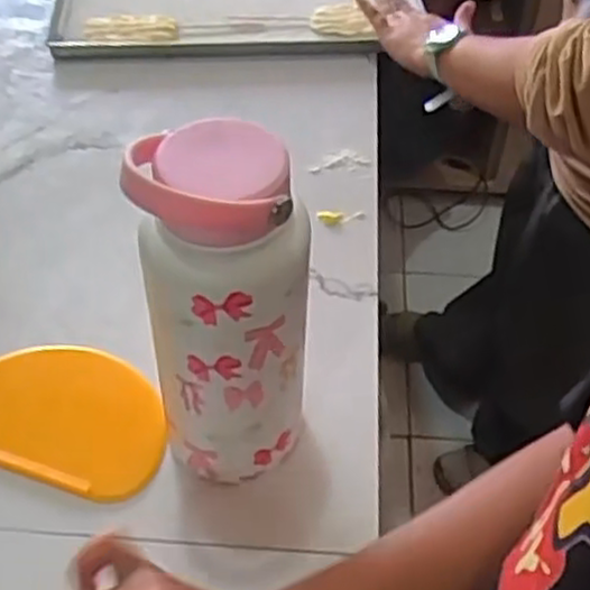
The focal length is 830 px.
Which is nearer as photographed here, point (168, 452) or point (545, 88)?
point (168, 452)

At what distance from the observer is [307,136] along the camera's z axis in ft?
2.596

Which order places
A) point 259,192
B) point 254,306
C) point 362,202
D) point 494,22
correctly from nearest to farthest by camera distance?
point 259,192, point 254,306, point 362,202, point 494,22

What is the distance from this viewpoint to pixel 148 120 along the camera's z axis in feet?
2.591

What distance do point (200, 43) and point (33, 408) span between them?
1.498 feet

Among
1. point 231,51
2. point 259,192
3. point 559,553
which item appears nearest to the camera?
point 559,553

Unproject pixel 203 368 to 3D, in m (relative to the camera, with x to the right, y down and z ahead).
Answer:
(-0.049, 0.039, 0.454)

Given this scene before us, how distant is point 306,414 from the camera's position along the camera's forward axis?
0.586 meters

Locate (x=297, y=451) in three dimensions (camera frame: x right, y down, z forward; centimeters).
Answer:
(0.2, 10.1, 55.6)

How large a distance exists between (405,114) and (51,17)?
3.890 feet

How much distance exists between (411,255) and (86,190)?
4.020ft

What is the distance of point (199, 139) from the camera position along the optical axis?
15.99 inches

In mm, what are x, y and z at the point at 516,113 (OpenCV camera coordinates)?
(212, -173, 780)

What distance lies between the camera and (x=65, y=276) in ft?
2.135

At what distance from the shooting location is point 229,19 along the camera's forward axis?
0.901 metres

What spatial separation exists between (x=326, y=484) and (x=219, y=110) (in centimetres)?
40.0

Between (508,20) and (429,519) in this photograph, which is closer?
(429,519)

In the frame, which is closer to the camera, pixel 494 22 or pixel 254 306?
pixel 254 306

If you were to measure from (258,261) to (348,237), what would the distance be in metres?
0.300

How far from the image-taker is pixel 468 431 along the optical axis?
153.1 cm

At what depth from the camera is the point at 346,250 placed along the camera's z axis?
0.683 metres

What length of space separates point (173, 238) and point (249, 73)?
0.480 m

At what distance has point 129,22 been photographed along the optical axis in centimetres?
88.5
